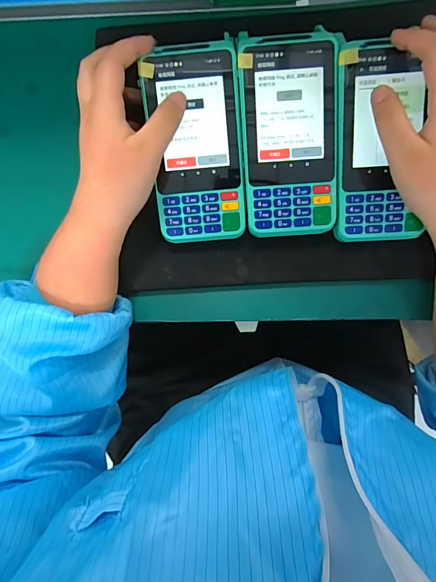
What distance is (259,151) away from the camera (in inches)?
11.03

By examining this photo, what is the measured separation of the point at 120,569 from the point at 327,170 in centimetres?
28.3

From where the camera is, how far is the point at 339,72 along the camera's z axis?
0.26 meters

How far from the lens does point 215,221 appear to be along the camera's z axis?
0.975 ft

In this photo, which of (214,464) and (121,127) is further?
(121,127)

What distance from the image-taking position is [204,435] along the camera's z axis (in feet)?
0.72

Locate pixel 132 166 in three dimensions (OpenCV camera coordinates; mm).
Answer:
(-60, -87, 246)

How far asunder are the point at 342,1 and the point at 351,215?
225 mm

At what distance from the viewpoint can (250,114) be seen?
0.899ft

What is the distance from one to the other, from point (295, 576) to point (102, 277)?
0.21 metres

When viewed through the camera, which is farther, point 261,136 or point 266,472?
point 261,136

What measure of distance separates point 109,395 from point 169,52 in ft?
0.90

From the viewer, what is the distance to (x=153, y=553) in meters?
0.17

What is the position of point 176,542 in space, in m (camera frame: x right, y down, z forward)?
(-0.020, 0.121, 0.176)

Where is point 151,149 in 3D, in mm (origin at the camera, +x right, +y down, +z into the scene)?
(-47, -101, 251)

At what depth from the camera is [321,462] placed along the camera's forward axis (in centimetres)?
22.9

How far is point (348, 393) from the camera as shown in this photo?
23.1 cm

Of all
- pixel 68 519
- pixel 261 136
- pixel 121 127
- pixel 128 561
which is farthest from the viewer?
pixel 261 136

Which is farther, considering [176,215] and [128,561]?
[176,215]

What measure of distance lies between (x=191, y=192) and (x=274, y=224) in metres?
0.07

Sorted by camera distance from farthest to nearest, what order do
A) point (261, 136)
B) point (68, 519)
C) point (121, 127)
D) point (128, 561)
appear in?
point (261, 136) > point (121, 127) > point (68, 519) > point (128, 561)

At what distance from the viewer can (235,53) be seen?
0.864 ft

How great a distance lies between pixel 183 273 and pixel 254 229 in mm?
75
